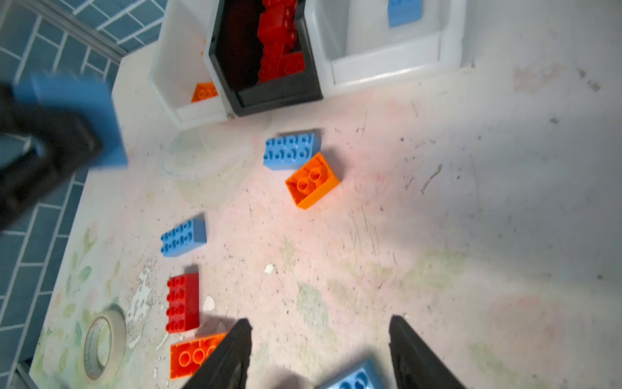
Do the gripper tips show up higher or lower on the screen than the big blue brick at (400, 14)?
Lower
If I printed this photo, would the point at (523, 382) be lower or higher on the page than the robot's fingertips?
Lower
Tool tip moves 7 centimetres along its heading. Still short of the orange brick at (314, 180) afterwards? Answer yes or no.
Yes
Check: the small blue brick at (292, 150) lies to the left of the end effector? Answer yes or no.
Yes
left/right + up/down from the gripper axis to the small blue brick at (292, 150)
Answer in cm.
Left 2.5 centimetres / up 2.7 centimetres
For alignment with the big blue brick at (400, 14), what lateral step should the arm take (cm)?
Right 8.7 centimetres
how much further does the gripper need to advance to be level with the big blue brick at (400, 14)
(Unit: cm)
About 22.1 centimetres
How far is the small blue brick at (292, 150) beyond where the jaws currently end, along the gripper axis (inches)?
About 6.9 inches
